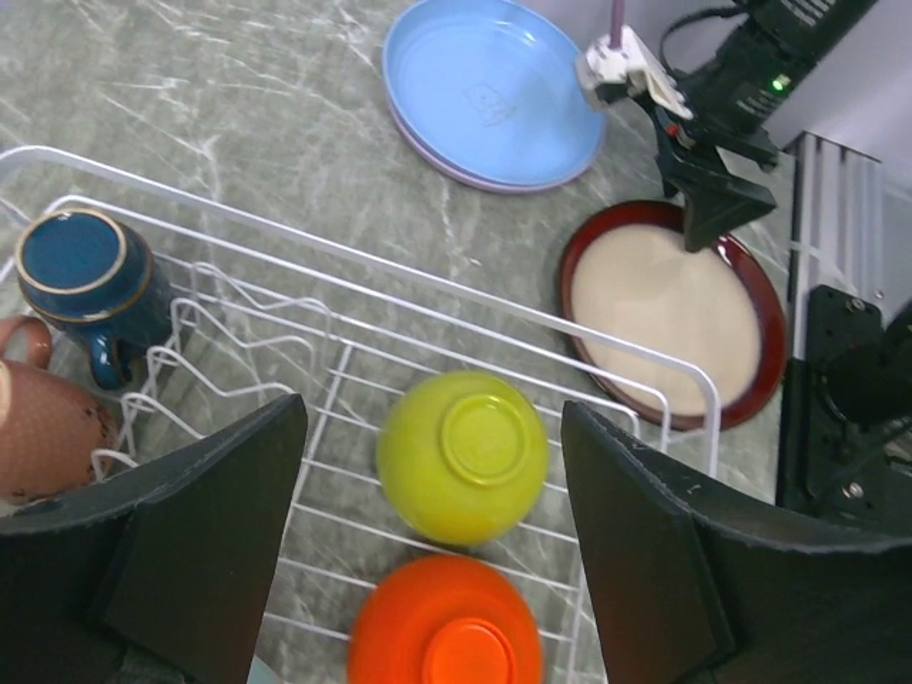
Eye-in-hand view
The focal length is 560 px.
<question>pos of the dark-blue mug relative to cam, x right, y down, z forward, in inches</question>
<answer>-7.2, -1.3, 10.9</answer>
